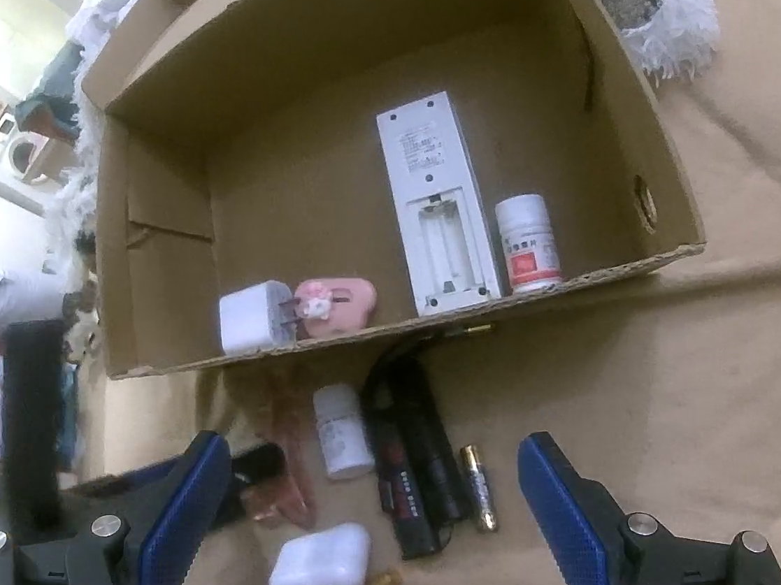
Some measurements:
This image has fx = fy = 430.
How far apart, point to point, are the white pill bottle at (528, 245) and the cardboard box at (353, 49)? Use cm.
Roughly 16.6 centimeters in a straight line.

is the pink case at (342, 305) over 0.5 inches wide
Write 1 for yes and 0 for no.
1

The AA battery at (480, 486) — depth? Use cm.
Its depth is about 18.5 centimeters.

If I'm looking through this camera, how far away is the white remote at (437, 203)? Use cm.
Around 21.7 centimeters.

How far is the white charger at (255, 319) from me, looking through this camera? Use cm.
It's about 25.5 centimeters away.

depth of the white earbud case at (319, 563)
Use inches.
7.2 inches from the camera.

